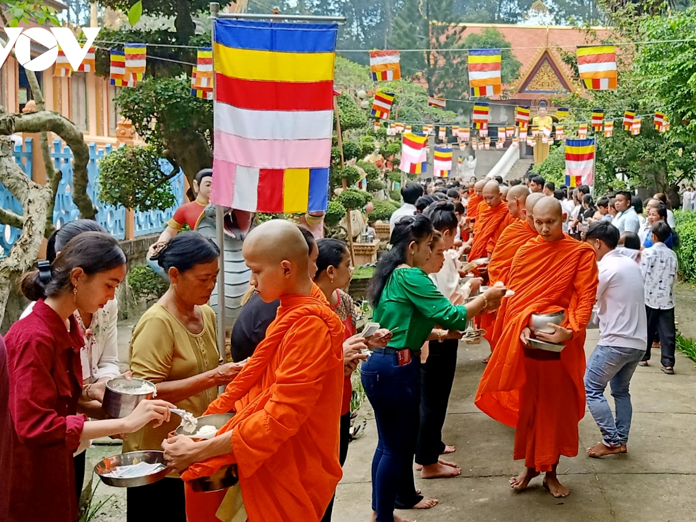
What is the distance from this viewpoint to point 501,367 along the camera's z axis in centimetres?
474

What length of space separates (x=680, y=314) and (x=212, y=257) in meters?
9.43

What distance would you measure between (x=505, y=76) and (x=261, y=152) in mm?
40071

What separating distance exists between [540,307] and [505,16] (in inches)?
2639

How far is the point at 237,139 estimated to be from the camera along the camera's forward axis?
4167 mm

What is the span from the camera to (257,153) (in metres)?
4.16

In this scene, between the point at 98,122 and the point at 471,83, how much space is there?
9210 millimetres

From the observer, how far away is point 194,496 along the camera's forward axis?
8.92 ft

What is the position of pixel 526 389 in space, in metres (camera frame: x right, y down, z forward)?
(1.08, 0.77, 4.66)

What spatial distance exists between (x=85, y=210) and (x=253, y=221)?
1456mm

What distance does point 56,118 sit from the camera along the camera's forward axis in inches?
213

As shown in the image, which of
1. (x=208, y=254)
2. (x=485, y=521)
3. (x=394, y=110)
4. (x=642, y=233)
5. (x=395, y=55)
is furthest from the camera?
(x=394, y=110)

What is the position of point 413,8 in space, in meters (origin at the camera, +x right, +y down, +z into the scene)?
(3.93, -15.19, 46.47)

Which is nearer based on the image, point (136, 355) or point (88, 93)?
point (136, 355)

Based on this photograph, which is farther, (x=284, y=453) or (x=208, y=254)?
(x=208, y=254)

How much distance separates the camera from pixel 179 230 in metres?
5.62

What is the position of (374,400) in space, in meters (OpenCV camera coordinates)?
(0.13, 0.71, 3.90)

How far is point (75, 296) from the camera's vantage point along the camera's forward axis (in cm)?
257

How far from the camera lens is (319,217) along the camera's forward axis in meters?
7.67

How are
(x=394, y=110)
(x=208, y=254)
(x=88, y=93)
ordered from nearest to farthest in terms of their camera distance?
(x=208, y=254)
(x=88, y=93)
(x=394, y=110)

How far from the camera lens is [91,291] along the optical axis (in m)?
2.57

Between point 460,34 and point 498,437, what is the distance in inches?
1784

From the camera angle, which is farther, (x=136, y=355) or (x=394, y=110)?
(x=394, y=110)
